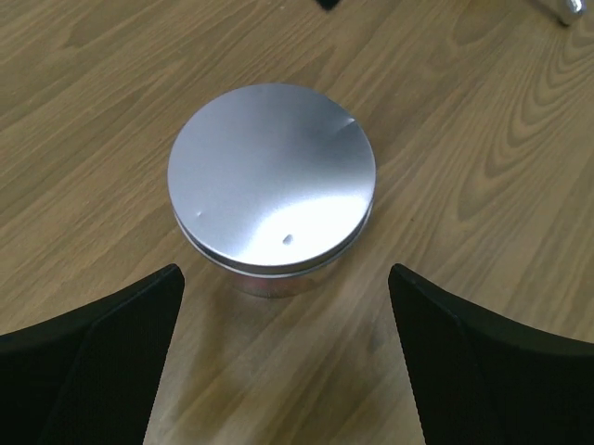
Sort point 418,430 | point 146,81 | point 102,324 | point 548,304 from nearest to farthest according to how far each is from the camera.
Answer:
point 102,324 < point 418,430 < point 548,304 < point 146,81

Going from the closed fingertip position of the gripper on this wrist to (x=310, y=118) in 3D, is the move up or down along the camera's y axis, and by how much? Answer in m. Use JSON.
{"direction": "up", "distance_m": 0.063}

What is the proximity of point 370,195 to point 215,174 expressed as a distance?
0.195 feet

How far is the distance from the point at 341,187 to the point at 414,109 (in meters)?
0.129

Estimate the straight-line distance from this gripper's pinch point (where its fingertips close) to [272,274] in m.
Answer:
0.015

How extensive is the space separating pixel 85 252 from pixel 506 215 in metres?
0.236

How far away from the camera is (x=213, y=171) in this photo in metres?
0.139

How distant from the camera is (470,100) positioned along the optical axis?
23.9cm

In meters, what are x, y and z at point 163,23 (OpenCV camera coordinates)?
(-0.099, -0.148, 0.261)

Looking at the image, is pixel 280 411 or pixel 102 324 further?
pixel 280 411

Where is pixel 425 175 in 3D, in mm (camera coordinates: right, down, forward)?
(75, -31, 217)

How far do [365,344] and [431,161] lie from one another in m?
0.116

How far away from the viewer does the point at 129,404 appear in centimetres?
10.4

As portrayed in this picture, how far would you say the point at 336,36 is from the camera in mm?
259

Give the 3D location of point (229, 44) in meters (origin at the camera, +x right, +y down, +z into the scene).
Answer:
(-0.049, -0.128, 0.254)

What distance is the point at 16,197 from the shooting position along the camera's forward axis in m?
0.207

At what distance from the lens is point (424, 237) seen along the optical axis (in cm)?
20.2

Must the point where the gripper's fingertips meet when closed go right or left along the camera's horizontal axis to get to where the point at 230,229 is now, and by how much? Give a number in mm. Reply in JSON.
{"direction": "left", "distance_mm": 18}

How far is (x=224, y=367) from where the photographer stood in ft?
0.573

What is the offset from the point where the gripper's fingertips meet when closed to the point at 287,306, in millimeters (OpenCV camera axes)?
(0, 22, 37)

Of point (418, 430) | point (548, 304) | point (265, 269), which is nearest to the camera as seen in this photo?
point (265, 269)

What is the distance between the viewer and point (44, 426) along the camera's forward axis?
7.1 centimetres

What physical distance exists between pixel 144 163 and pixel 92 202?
0.037 meters

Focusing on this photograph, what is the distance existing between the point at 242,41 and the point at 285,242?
7.46 inches

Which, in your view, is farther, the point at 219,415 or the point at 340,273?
the point at 340,273

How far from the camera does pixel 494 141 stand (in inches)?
8.93
